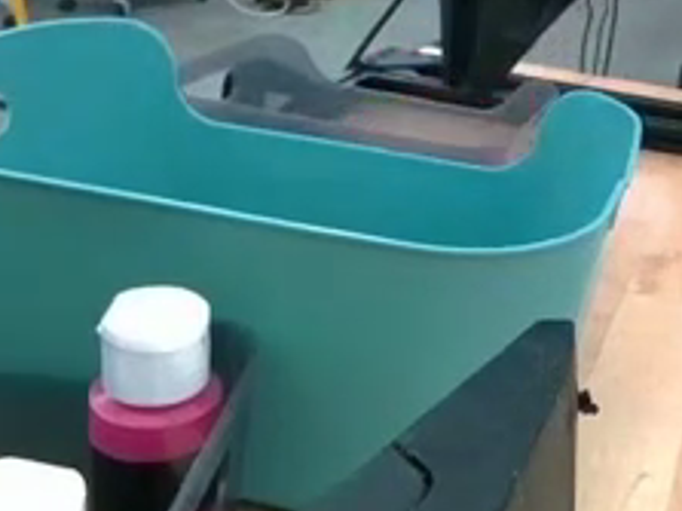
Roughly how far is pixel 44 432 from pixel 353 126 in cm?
30.2

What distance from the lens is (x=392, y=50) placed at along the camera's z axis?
0.85 m

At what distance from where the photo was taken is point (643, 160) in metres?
0.68

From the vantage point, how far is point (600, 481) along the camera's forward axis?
14.68 inches

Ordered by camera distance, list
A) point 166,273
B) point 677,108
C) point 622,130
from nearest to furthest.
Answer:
point 166,273
point 622,130
point 677,108

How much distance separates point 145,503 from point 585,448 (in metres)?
0.18

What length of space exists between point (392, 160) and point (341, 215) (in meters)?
0.04

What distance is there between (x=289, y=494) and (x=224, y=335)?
0.226ft

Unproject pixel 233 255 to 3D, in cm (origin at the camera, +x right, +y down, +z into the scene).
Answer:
(-2.9, 0.0, 30.0)

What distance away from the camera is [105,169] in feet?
1.65

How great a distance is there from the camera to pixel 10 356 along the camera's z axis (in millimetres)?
359

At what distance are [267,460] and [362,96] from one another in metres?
0.33

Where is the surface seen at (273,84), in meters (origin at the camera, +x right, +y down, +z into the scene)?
(-0.039, -0.105, 0.628)

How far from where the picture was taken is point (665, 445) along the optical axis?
15.36 inches

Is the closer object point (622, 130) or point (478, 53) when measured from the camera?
point (622, 130)

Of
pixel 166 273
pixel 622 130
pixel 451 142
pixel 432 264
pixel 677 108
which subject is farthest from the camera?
pixel 677 108

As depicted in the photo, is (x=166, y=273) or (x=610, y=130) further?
(x=610, y=130)

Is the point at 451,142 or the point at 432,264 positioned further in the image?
the point at 451,142

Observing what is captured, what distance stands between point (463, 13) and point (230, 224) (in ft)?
0.77

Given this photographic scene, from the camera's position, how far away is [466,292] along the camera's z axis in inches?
11.15

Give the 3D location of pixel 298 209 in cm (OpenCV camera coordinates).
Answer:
(-1.8, -2.2, 48.8)

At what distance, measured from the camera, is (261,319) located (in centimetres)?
31.0

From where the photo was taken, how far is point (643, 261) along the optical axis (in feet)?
1.77
